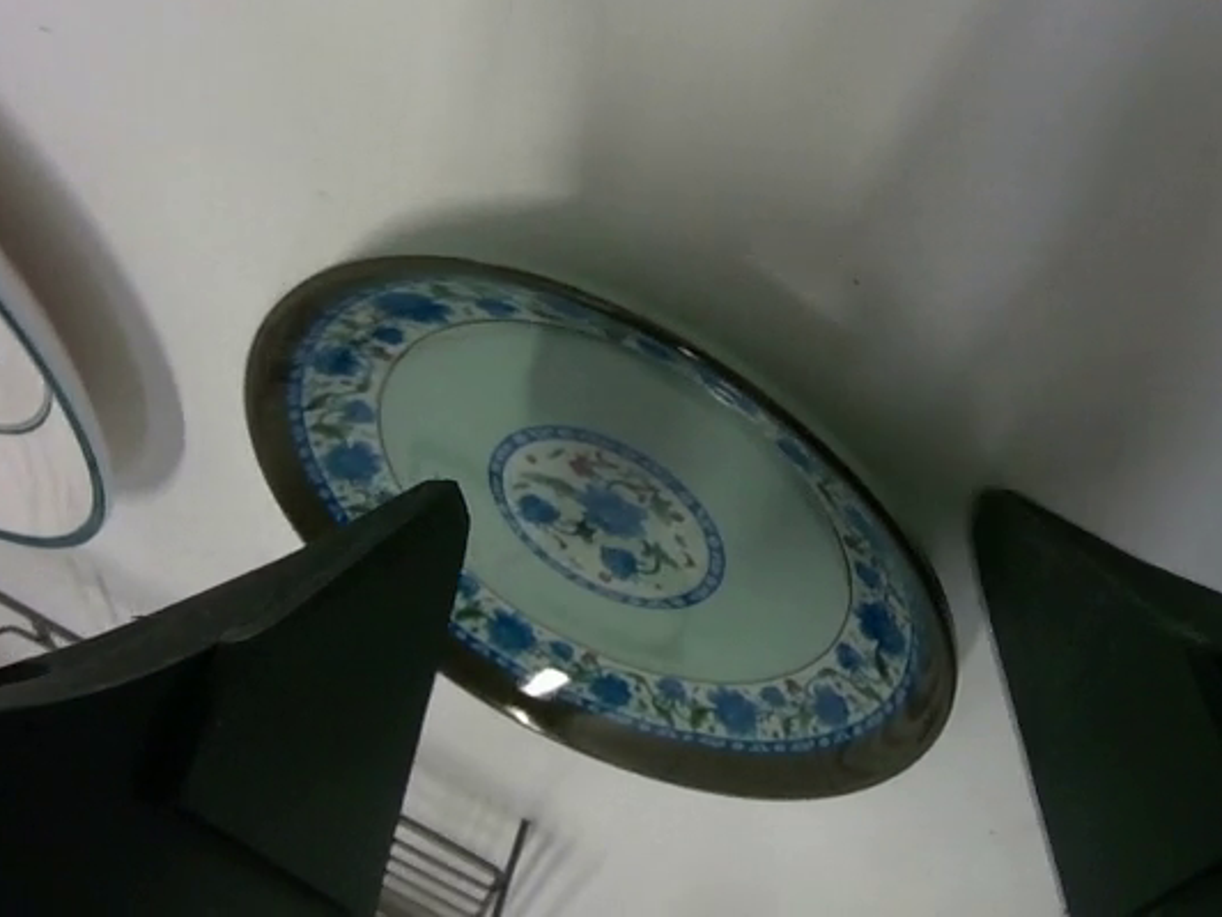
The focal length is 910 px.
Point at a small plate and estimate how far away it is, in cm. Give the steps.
Position in the image: (692, 600)
Opposite edges: (262, 327), (937, 732)
Span in the image = √((937 - 262)² + (732 - 327)²) = 787 px
True span ≈ 14.8 cm
Distance = focal length · true span / span in the image = 910 · 14.8 / 787 = 17.1 cm
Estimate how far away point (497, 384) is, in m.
0.17
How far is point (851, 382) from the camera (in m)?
0.14
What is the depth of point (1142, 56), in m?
0.10
